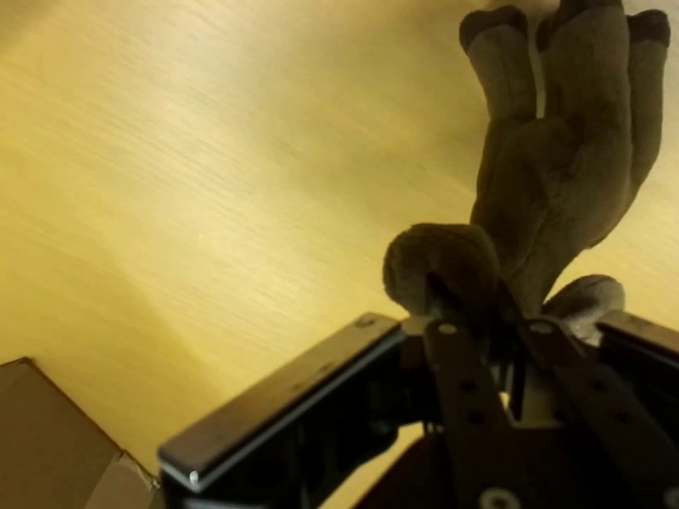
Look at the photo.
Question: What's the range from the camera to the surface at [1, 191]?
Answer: 406mm

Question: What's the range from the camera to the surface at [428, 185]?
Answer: 355mm

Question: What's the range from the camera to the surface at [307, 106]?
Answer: 338mm

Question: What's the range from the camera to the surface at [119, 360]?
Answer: 489mm

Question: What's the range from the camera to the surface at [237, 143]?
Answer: 359mm

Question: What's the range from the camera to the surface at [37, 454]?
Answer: 486mm

